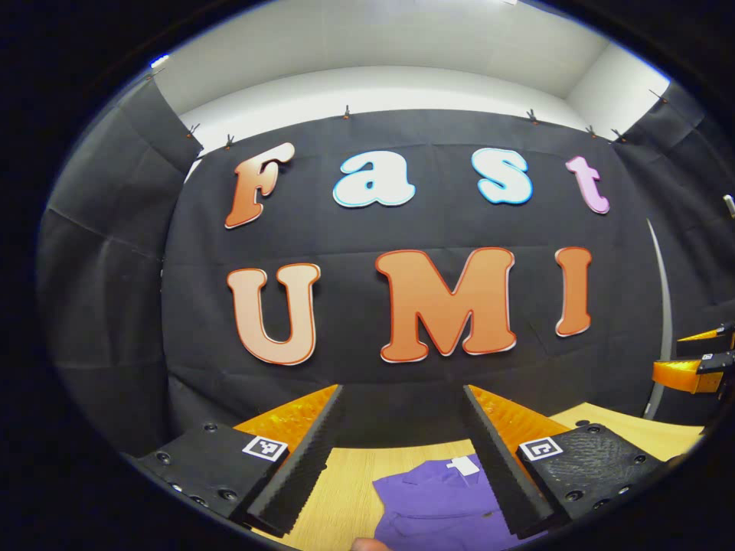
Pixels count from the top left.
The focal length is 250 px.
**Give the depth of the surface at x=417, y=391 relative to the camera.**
23 inches

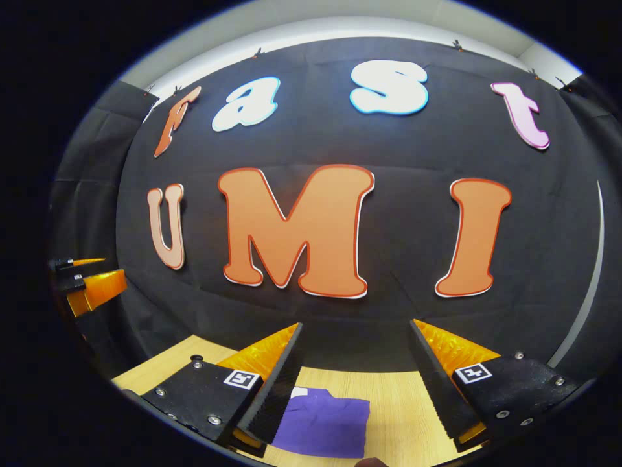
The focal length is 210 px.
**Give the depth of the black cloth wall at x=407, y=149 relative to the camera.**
14 inches

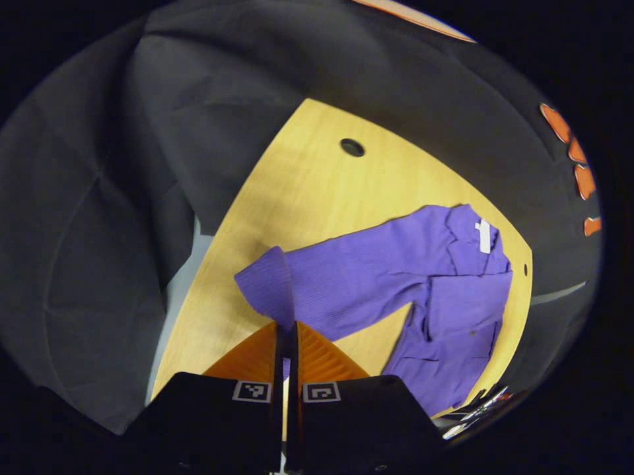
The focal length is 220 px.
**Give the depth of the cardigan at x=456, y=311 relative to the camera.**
13 inches

